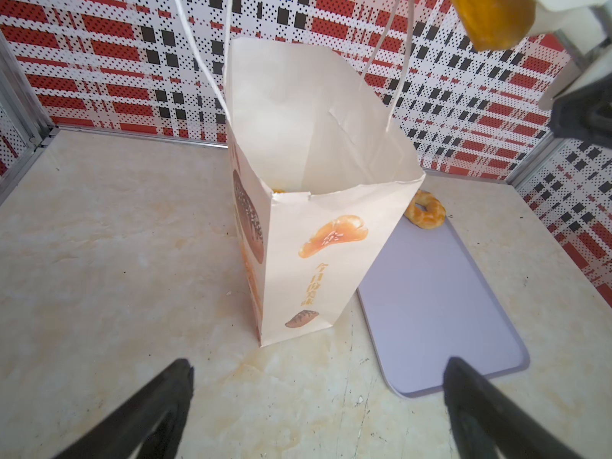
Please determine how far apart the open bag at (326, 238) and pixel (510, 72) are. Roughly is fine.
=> I'd say 66cm.
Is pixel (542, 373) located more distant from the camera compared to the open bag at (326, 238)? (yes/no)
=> Yes.
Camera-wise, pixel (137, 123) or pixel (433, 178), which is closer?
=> Pixel (137, 123) is closer to the camera.
